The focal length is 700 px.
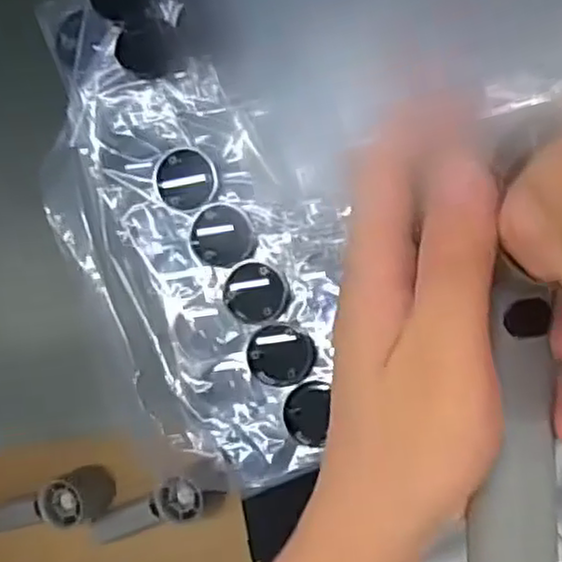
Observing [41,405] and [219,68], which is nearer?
[219,68]

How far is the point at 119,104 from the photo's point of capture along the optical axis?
1.120 ft

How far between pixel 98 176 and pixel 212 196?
0.057 m

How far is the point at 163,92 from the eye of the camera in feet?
1.102

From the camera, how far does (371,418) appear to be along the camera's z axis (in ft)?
0.699

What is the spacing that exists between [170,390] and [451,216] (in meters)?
0.181

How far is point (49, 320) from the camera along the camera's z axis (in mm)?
442

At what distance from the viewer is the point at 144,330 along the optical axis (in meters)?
0.338

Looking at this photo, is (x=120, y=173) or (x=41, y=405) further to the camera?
(x=41, y=405)

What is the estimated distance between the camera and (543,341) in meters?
0.235

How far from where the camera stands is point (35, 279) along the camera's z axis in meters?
0.439

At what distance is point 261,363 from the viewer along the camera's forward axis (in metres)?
0.326

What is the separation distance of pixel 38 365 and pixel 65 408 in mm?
31

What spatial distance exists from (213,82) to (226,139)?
2.8 cm

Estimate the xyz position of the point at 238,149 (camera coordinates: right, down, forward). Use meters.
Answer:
(-0.020, -0.062, 0.334)

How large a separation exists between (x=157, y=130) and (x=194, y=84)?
2.8 cm

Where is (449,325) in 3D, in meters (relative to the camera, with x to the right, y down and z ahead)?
(0.049, 0.013, 0.202)

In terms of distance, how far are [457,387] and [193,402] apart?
0.542 ft

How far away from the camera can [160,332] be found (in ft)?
1.127

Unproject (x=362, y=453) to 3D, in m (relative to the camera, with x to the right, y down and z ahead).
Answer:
(0.026, 0.054, 0.217)
